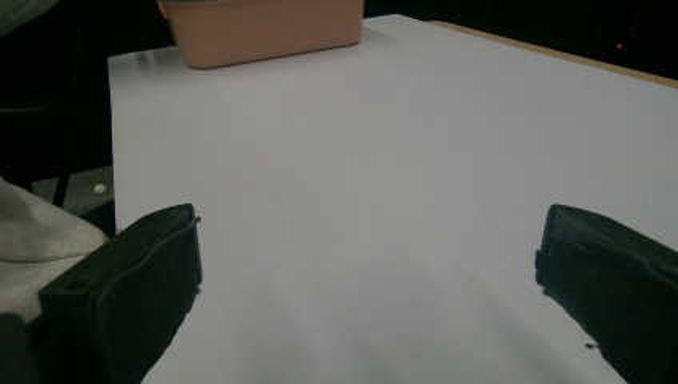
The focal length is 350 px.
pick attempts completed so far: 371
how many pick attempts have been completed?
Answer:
371 pick attempts have been completed so far.
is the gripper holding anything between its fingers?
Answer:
no, there's nothing between the fingers.
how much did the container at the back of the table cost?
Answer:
can't tell from the photo.
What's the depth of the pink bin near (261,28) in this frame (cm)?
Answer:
roughly 41.6 cm
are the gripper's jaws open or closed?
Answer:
the jaws are wide open.
